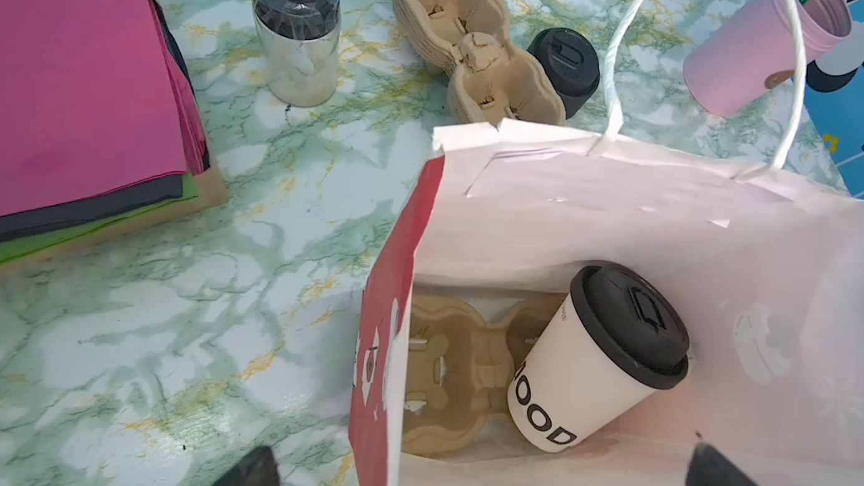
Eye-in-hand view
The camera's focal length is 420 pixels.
Operator: Identify the one closer to the camera: the bag located at <618, 202> or the takeout coffee located at <610, 350>.
Robot: The bag
